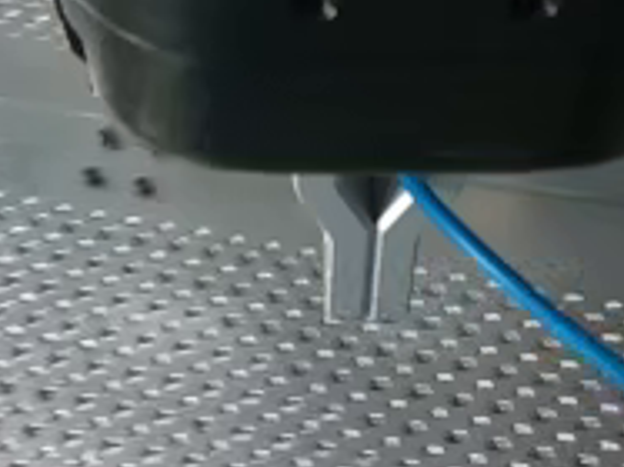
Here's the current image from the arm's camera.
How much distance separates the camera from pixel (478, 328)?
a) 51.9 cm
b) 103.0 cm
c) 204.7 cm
a
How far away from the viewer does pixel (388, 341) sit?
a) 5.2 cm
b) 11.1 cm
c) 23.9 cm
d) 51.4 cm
d
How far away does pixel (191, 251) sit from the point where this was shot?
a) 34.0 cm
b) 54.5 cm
b
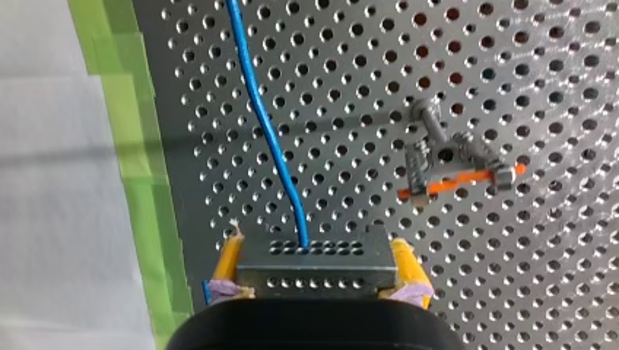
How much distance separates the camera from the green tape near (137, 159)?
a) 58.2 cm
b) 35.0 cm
b
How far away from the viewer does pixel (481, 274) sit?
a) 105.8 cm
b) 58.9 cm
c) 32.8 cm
c
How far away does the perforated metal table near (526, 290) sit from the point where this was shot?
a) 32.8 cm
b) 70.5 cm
a
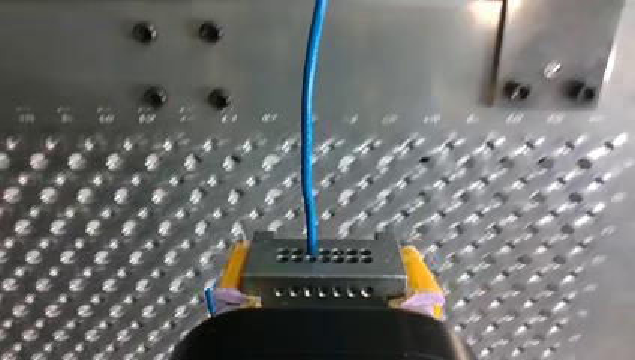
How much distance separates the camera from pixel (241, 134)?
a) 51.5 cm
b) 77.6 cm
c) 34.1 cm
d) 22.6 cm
d
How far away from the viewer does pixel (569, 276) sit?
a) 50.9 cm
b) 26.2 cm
b
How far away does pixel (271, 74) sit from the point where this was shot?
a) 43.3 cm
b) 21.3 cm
b
